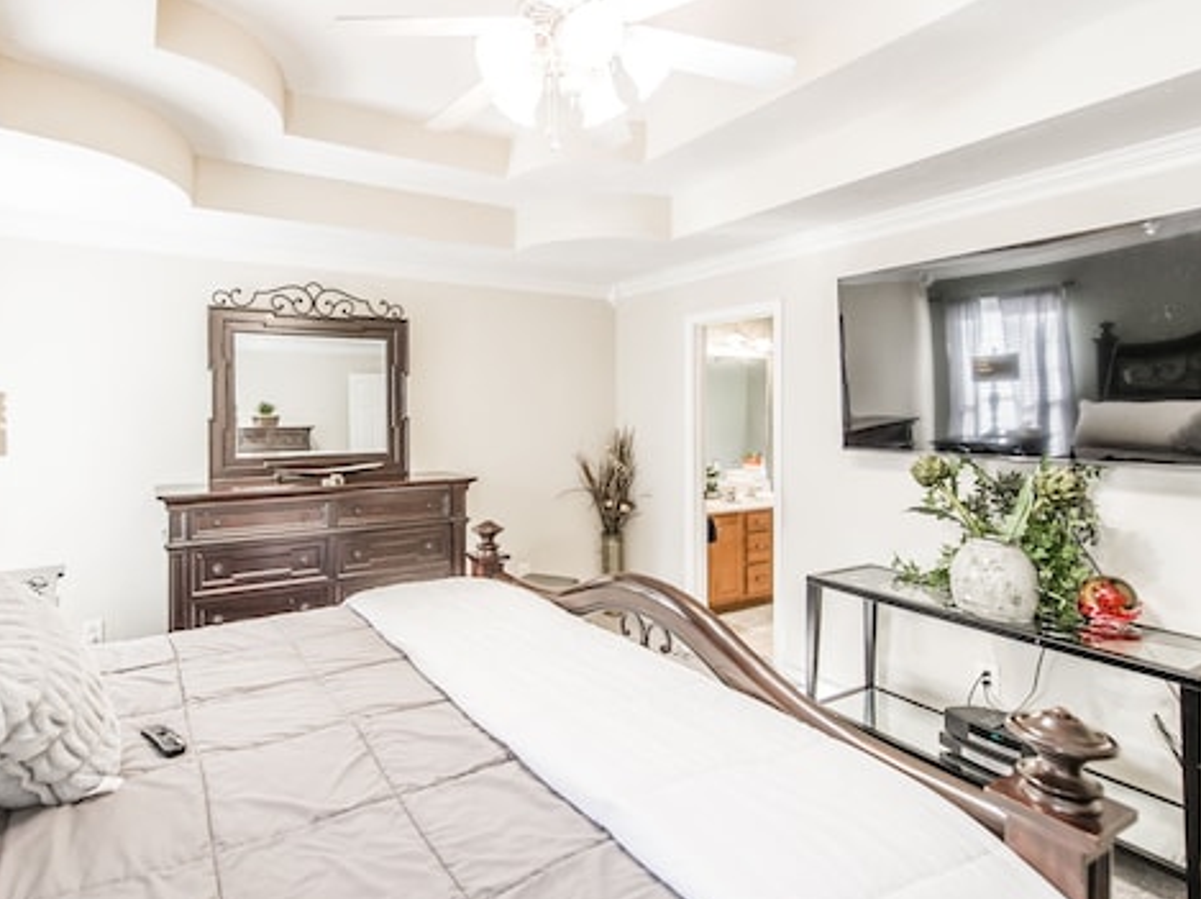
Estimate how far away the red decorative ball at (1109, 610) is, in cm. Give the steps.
Opposite edges: (1078, 606), (1140, 606)
Physical size ≈ 19.9 cm
Size in the image = 1140 − 1078 = 62 px
Focal length ≈ 700 px
Distance = focal length × physical size ÷ size in the image = 700 × 19.9 ÷ 62 = 224.7 cm
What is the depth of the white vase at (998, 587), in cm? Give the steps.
Opposite edges: (949, 581), (1038, 581)
Physical size ≈ 30.1 cm
Size in the image = 1038 − 949 = 89 px
Distance = focal length × physical size ÷ size in the image = 700 × 30.1 ÷ 89 = 236.7 cm
